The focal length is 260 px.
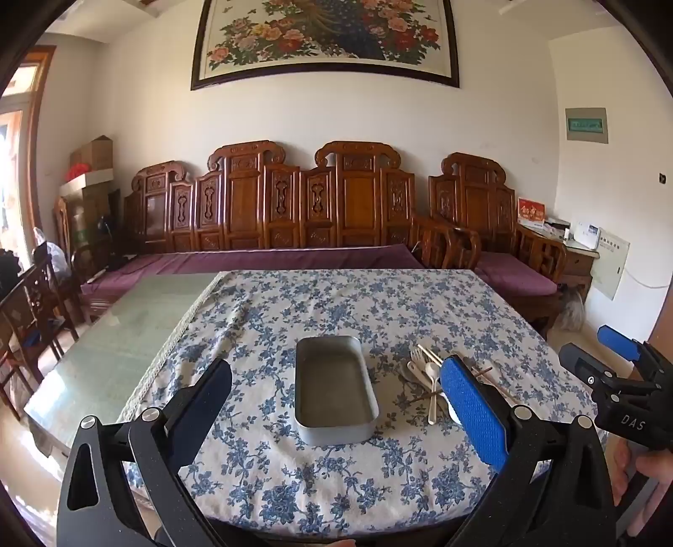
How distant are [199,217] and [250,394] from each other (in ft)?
4.75

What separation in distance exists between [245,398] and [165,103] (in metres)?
2.01

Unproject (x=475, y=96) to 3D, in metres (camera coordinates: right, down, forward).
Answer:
(0.967, -1.314, 1.238)

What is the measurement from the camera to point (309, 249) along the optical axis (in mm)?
1483

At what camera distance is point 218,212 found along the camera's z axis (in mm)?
1483

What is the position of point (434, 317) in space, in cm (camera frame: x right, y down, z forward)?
(26.2, 8.4, 65.3)

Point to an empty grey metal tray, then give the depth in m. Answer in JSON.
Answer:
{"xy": [334, 429], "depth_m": 0.316}

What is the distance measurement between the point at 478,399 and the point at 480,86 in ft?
6.80

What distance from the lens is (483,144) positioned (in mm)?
1387

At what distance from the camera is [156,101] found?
3.844 feet

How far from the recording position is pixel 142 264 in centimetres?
131.6

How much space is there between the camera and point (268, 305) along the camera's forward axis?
2.322 ft

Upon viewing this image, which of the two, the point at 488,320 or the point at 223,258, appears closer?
the point at 488,320

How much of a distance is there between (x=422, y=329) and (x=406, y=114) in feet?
4.65

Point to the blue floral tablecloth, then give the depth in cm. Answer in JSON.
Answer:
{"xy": [337, 484], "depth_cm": 27.7}

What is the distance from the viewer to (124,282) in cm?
105.7

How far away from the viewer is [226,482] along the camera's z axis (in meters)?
0.26

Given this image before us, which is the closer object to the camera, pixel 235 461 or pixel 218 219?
pixel 235 461

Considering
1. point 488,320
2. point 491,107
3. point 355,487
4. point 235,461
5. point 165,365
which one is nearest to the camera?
point 355,487
